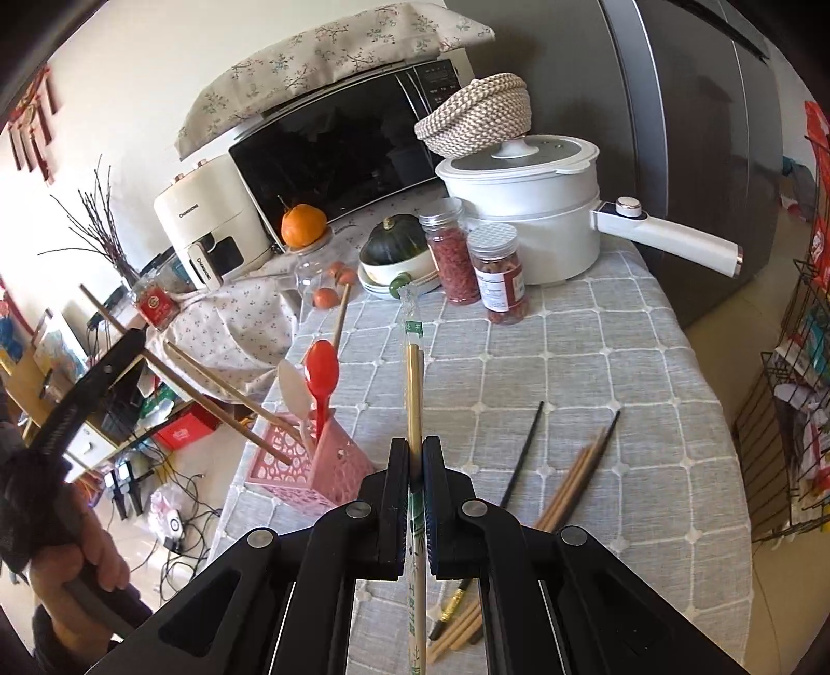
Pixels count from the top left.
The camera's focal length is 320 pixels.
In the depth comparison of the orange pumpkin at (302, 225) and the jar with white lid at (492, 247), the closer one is the jar with white lid.
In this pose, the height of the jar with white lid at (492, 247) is 4.5 inches.
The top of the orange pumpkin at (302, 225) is 7.4 inches above the table.
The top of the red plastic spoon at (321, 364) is 6.0 inches above the table.
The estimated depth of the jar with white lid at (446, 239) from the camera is 14.8 inches.
